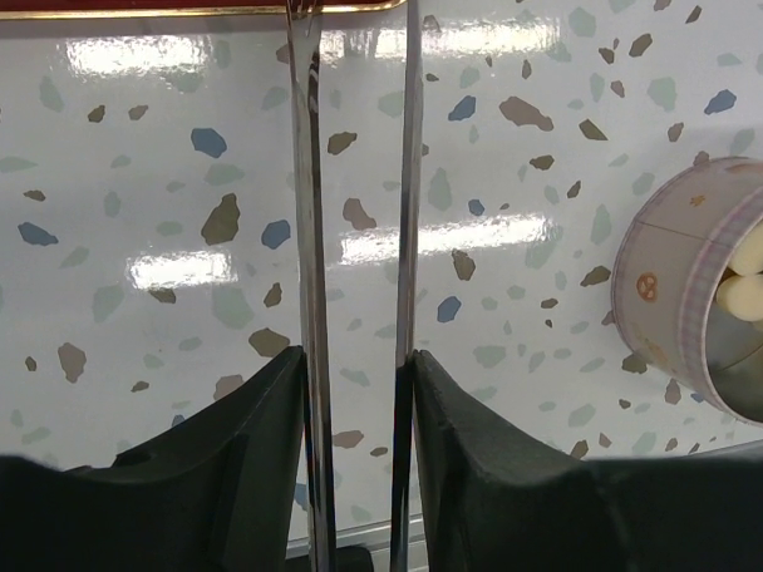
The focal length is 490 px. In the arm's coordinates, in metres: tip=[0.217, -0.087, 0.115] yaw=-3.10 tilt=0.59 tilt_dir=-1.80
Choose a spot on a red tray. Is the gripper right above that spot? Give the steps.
Red tray: at (34, 1)
Spot straight below the gripper: (328, 268)
Gap right in the picture ≈ -0.113 m
Gap up in the picture ≈ 0.114 m
Picture right, in the arm's axes = (cos(yaw), sin(yaw)) = (cos(-3.10), sin(-3.10)) = (-0.999, -0.042)
Picture up, in the arm's axes = (-sin(yaw), cos(yaw)) = (0.042, -0.999)
Move = gap right × picture right + gap up × picture up = -0.113 × (-0.999, -0.042) + 0.114 × (0.042, -0.999) = (0.118, -0.109) m
Target = tip + move = (0.217, -0.087) + (0.118, -0.109) = (0.335, -0.196) m
Length of the move = √(0.118² + (-0.109)²) = 0.161 m
Lined up (within 0.02 m)? 0.161 ≥ 0.02, so no
